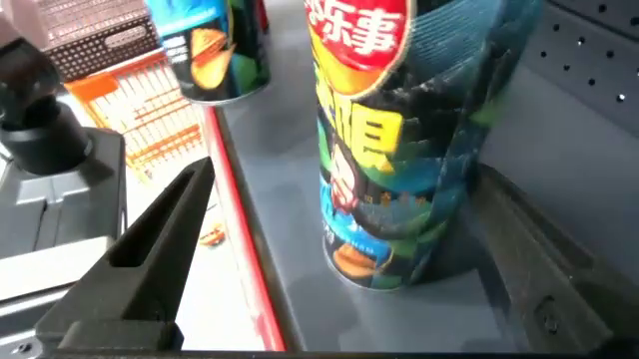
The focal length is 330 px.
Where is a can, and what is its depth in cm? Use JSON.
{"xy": [210, 29], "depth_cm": 19.1}
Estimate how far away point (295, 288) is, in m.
0.207
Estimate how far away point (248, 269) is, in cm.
21.6
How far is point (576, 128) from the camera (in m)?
0.268
